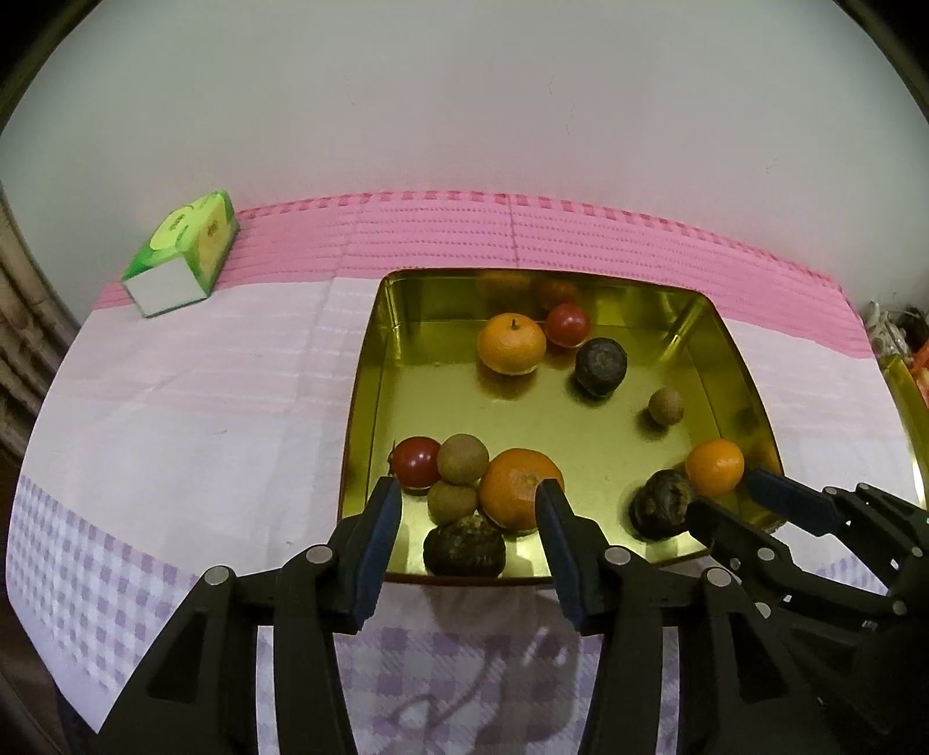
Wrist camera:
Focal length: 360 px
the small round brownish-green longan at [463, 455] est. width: 24 millimeters
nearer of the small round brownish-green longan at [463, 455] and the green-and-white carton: the small round brownish-green longan
